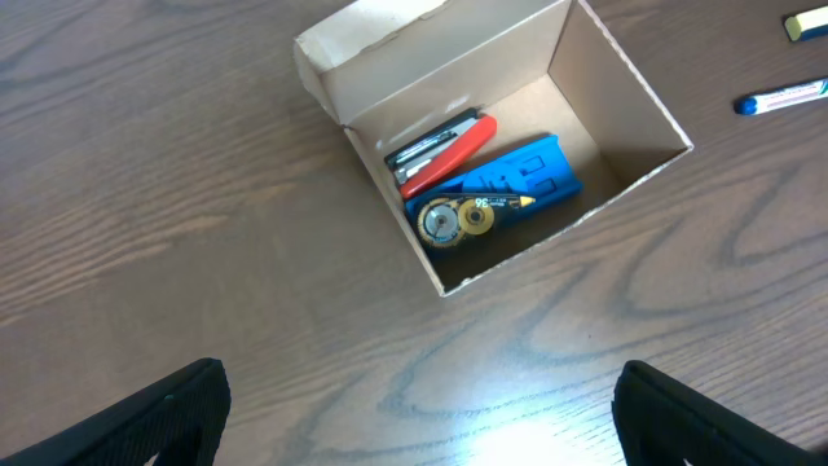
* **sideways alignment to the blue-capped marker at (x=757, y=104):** 0.288m to the right
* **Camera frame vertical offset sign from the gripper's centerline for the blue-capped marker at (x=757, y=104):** up
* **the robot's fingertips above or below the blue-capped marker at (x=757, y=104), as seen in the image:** below
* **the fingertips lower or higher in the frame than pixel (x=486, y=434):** higher
